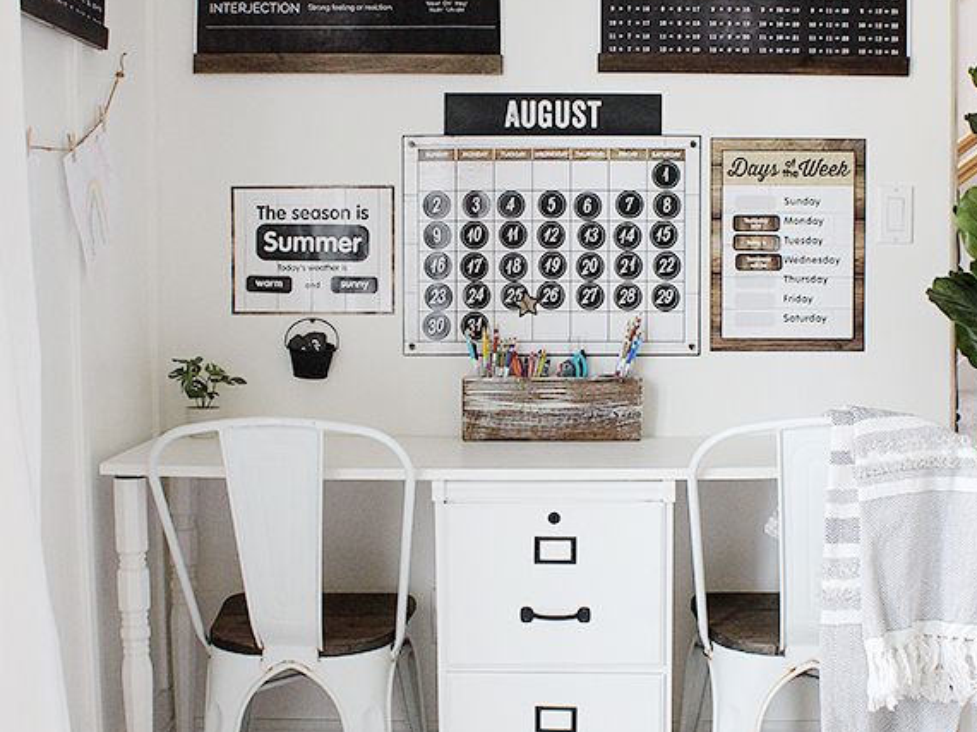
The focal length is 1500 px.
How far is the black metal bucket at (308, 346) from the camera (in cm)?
320.5
